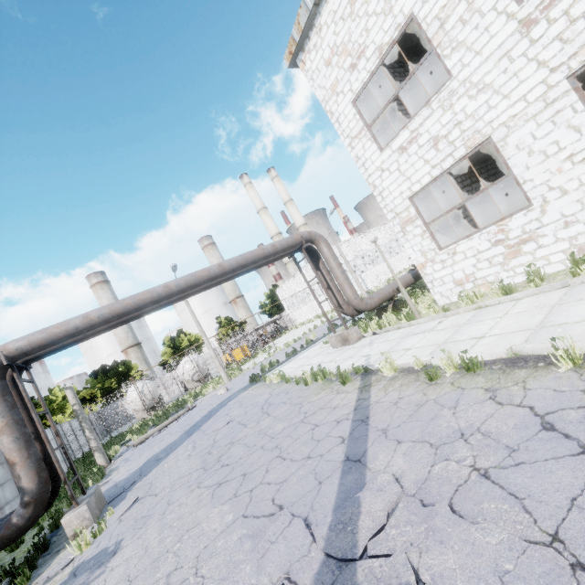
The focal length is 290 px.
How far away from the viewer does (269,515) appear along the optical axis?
13.4ft

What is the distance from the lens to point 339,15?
9.47m

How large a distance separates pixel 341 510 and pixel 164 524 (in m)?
4.11

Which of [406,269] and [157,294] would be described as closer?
[157,294]

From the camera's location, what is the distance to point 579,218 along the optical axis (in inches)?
271

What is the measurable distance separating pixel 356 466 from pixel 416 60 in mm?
18705

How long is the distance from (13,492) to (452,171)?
26.6 m

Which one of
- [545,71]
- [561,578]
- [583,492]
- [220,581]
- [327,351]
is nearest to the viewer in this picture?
[561,578]

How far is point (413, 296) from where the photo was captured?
43.8ft

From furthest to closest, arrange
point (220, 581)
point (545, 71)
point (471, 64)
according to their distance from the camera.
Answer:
point (471, 64)
point (545, 71)
point (220, 581)

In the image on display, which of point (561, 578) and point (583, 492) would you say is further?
point (583, 492)

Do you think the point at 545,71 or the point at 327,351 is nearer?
the point at 545,71

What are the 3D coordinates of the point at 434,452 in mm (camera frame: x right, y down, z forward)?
(1727, 1950, 3555)

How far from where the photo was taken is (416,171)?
31.1 ft

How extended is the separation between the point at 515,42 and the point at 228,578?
36.3 ft

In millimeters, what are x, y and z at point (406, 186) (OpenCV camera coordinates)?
(3882, -3601, 9977)

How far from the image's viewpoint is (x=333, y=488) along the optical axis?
392 cm

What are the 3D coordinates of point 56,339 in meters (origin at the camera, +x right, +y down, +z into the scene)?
(-6.72, 1.34, 8.32)

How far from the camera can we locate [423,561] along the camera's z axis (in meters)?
2.31

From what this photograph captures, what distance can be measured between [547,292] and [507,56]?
551 centimetres

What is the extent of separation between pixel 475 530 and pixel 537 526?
1.40ft

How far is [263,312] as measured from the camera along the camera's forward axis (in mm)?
61938

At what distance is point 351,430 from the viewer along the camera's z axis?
521cm
